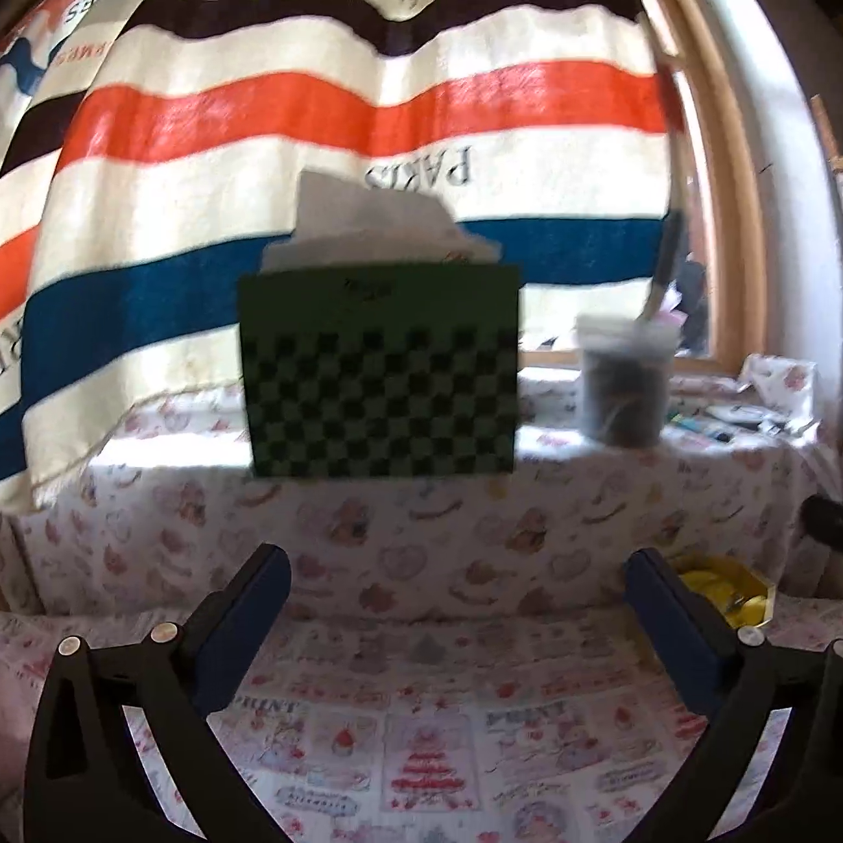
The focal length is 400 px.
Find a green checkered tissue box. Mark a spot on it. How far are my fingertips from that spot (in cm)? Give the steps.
Where the fingertips would meet: at (453, 536), depth ≈ 13.1 cm
Green checkered tissue box: at (375, 370), depth ≈ 22.3 cm
Ahead = object depth − fingertip depth = 22.3 − 13.1 = 9.2 cm
Right of the fingertips ≈ -4.5 cm
Down from the fingertips ≈ -7.0 cm
Total distance = √(ahead² + right² + down²) = √(9.2² + (-4.5)² + (-7.0)²) = 12.4 cm
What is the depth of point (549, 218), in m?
0.282
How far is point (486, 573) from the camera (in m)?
0.294
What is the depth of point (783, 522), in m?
0.294
